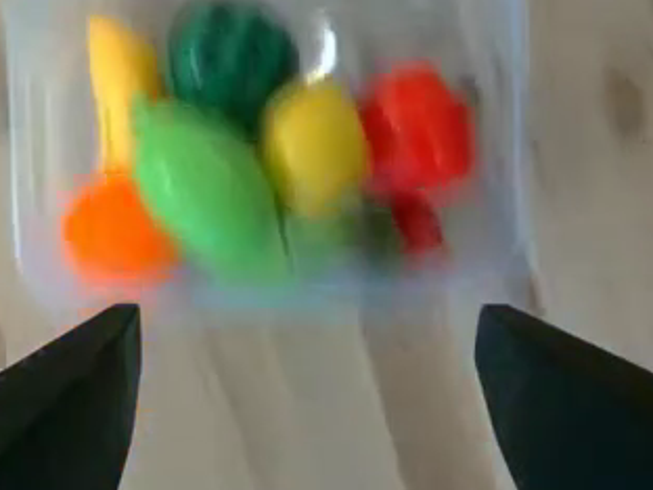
The range from the camera to the produce at (317, 147) is 27 cm.
As far as I can tell, the spot at pixel (354, 112) is 28 cm from the camera.
Weighing the spot at pixel (252, 59) against the spot at pixel (501, 264) for camera distance, the nearer is the spot at pixel (252, 59).
Seen from the camera, the spot at pixel (3, 239) lies at a depth of 33 cm.
The camera's distance to the spot at pixel (5, 419) comes out to 6 cm.
